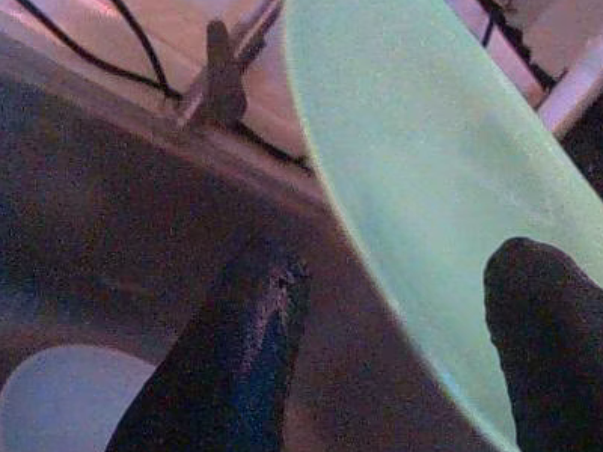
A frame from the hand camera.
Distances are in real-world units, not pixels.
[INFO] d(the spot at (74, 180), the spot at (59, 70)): 6.9 cm
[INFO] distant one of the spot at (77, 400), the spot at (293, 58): the spot at (77, 400)
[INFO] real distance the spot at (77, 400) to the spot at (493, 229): 26.8 cm
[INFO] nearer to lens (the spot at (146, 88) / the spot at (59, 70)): the spot at (59, 70)
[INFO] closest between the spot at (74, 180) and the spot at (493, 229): the spot at (493, 229)
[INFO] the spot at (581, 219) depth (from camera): 25.7 cm
